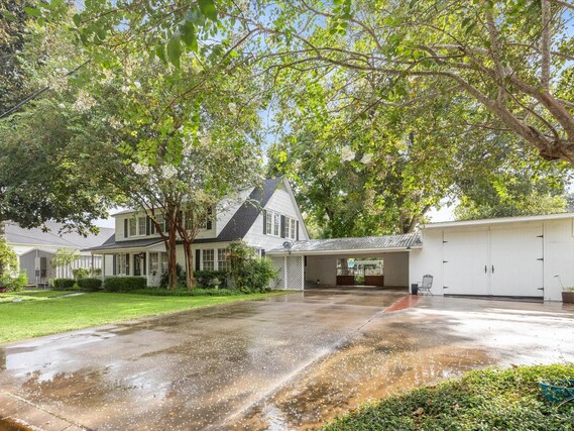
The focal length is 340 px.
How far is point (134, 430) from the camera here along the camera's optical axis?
3.16 m

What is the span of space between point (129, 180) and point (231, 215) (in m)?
7.20

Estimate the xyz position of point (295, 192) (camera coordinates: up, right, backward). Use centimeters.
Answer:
(200, 68, -2966)

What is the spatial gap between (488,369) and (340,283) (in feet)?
70.0

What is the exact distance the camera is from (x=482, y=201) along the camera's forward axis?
19.0 metres

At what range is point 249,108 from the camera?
4853 mm

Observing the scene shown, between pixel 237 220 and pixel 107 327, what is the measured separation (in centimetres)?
1190

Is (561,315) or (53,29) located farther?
(561,315)

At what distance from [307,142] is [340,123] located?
72 centimetres

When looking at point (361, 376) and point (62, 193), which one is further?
point (62, 193)

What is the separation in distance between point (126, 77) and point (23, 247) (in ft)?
106

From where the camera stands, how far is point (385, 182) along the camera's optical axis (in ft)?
58.7

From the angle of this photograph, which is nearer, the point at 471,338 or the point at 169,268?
the point at 471,338

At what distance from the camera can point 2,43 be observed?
45.5 ft

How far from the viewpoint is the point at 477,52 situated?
15.8 feet

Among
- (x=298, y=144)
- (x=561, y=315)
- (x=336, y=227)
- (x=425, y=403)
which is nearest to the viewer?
(x=425, y=403)

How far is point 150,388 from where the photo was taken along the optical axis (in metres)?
4.20

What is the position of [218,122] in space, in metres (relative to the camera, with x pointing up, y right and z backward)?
(1.37, -1.01, -5.03)

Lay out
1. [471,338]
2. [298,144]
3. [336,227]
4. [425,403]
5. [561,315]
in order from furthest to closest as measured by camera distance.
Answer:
[336,227] → [561,315] → [471,338] → [298,144] → [425,403]

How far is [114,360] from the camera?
17.8ft

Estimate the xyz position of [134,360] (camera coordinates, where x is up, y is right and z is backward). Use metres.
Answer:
(-2.32, -2.44, -5.41)

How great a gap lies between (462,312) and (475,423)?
843cm

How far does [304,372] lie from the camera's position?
186 inches
